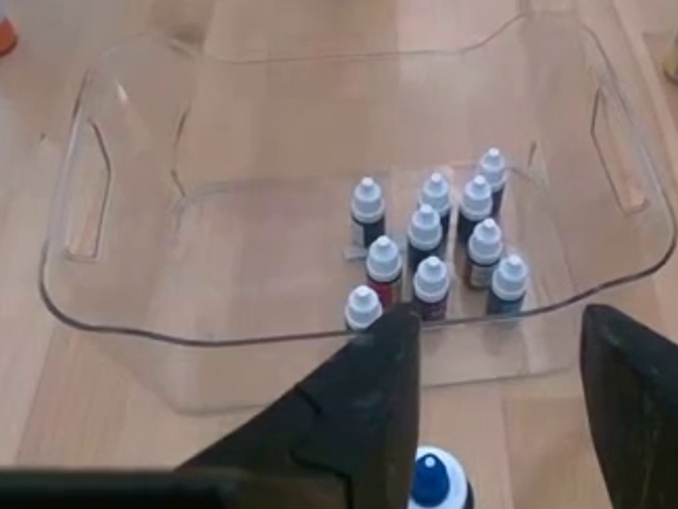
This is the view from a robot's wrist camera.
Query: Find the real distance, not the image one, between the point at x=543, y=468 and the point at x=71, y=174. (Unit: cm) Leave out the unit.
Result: 25.5
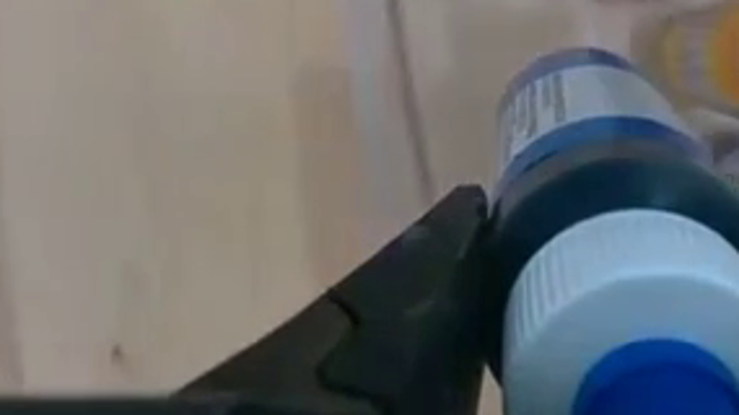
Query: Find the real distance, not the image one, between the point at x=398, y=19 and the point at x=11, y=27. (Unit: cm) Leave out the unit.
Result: 11.8
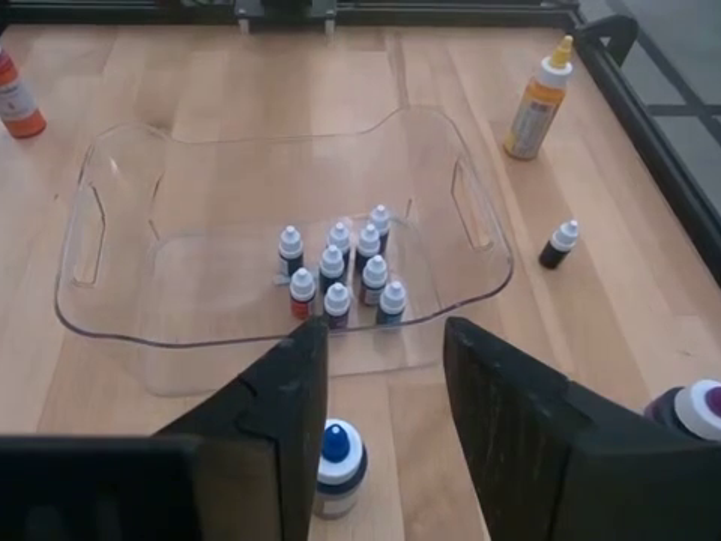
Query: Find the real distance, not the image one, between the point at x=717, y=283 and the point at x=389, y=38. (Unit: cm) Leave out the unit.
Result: 46.0
